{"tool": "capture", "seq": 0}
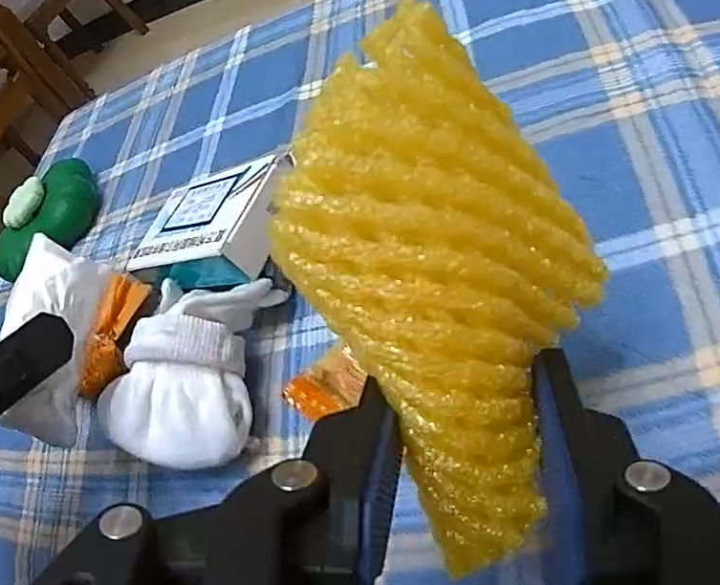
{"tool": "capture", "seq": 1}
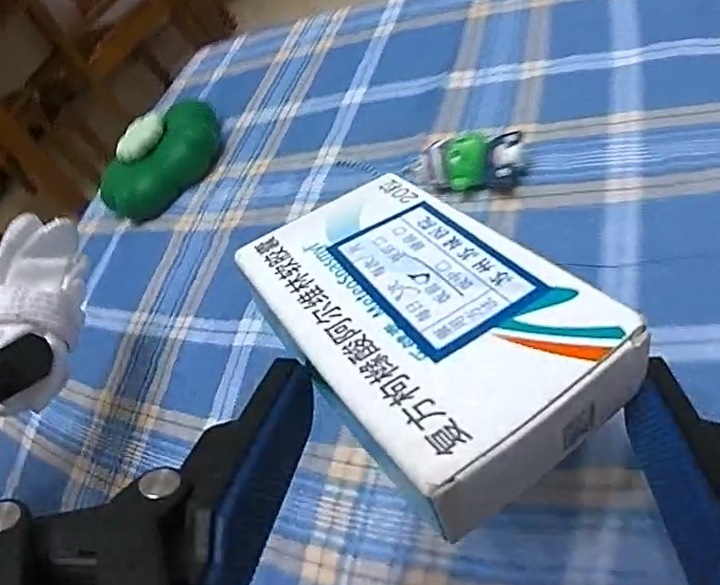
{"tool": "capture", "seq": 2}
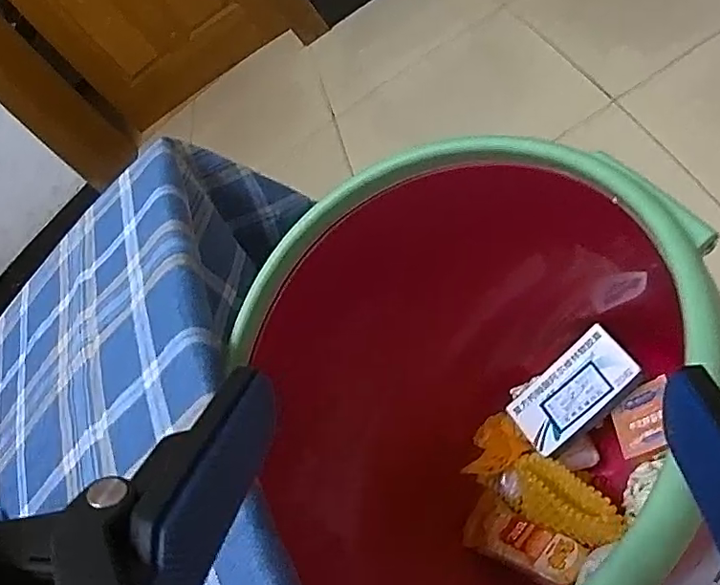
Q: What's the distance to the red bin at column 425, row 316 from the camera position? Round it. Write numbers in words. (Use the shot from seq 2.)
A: Thirty-seven centimetres
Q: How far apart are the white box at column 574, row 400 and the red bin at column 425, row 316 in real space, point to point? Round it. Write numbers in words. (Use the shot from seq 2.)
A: Eleven centimetres
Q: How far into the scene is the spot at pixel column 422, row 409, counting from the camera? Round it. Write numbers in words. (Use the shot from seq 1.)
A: Nine centimetres
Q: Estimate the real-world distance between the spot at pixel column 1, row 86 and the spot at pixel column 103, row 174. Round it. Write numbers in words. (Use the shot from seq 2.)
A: Forty-nine centimetres
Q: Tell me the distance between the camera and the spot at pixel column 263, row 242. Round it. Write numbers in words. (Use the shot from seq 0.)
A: Twenty-two centimetres
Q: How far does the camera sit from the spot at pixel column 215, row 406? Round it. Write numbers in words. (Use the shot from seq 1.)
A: Twenty-four centimetres
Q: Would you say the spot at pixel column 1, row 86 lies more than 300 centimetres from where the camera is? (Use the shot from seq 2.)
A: No
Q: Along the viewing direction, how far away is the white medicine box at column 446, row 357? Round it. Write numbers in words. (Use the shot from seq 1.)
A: Ten centimetres
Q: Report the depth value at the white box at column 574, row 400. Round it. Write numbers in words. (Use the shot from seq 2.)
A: Thirty-seven centimetres
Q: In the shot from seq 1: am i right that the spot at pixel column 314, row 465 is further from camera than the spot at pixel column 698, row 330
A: Yes
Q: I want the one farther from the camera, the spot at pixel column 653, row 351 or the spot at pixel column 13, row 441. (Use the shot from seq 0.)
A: The spot at pixel column 13, row 441
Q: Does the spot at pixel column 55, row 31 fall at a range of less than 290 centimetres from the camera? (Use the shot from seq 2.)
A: Yes
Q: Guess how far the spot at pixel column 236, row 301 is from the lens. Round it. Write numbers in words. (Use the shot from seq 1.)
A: Twenty-seven centimetres
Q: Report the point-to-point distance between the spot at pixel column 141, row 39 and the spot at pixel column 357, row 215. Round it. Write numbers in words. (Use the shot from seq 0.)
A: Two hundred forty-two centimetres
